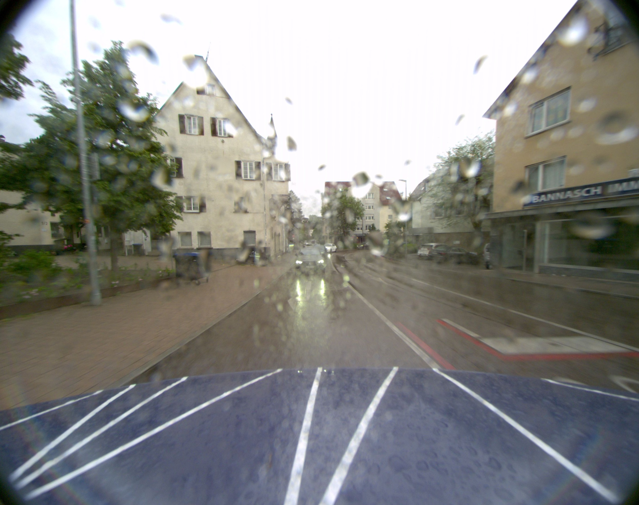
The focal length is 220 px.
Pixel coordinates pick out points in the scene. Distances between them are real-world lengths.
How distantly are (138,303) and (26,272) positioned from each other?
3.02 meters

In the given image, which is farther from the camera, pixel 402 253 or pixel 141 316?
pixel 402 253

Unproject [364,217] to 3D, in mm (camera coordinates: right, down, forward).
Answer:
(9935, -8556, 50691)

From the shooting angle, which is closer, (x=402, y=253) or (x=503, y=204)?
(x=503, y=204)

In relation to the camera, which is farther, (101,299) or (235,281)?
(235,281)

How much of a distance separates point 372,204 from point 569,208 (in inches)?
1970

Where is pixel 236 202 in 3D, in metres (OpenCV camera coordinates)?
(-6.77, -4.24, 18.05)

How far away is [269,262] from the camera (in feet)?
59.5

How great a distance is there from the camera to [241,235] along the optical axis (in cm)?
1828

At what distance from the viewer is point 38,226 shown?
50.1ft

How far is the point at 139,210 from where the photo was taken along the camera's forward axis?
8099 mm

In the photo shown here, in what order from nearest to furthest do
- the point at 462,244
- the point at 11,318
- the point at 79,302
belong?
the point at 11,318, the point at 79,302, the point at 462,244

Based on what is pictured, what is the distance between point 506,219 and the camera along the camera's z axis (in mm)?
11126

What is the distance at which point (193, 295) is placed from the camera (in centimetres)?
796

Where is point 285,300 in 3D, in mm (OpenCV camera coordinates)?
(-1182, 1507, 7473)

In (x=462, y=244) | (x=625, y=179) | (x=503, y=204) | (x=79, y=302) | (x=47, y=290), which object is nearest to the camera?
(x=79, y=302)

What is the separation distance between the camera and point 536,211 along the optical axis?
1045cm

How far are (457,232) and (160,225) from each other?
82.1 ft

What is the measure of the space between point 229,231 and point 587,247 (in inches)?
893

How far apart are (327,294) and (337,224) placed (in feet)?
144

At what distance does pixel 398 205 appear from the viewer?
2382 inches

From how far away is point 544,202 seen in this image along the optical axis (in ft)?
32.3

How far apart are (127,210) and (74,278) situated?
3.32 m
